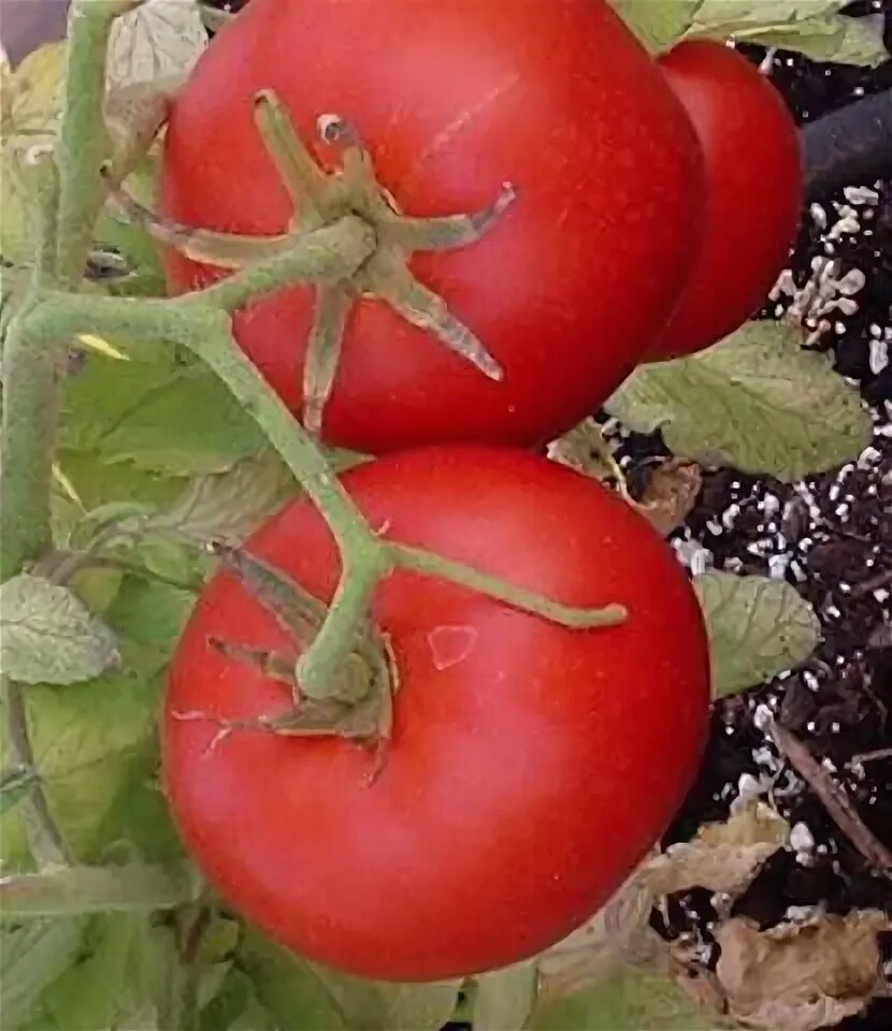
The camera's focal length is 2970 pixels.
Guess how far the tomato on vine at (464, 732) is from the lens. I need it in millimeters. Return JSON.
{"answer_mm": 361}
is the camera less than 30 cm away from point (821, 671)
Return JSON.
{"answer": false}
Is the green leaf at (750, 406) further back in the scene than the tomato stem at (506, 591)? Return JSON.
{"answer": true}
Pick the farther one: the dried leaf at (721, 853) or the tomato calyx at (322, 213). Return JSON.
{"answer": "dried leaf"}
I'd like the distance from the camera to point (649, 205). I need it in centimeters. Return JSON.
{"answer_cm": 37}
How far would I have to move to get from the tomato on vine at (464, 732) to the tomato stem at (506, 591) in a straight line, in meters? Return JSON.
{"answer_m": 0.02}
